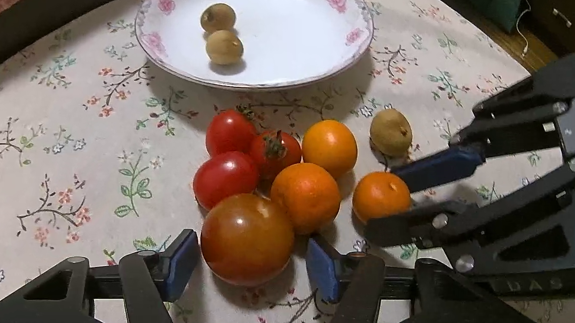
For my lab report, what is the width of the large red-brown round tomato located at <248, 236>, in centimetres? roughly 4.0 centimetres
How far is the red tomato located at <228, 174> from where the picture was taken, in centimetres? Depth: 15.6 centimetres.
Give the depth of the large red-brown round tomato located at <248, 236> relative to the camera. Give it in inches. Looks like 4.9 inches.
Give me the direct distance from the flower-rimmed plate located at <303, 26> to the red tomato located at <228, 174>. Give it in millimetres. Approximately 155 millimetres.
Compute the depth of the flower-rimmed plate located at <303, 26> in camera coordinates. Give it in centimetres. I'd say 24.3 centimetres.
